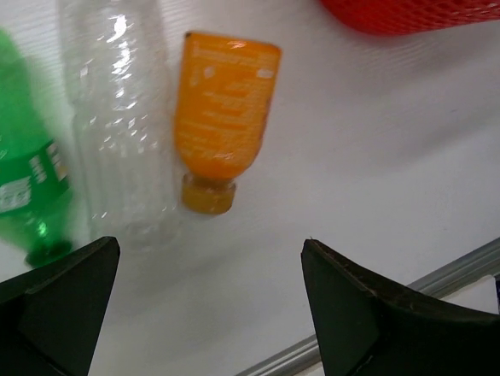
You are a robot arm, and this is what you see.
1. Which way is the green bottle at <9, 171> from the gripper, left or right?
Left
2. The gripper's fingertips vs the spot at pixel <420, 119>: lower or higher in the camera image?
Lower
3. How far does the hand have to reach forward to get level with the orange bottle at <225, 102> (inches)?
3.6 inches
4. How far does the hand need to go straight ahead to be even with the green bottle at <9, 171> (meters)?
0.051 meters
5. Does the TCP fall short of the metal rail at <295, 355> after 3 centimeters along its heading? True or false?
False
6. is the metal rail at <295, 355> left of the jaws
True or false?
False
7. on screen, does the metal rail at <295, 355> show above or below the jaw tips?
Below
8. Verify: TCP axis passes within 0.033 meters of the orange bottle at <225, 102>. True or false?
True
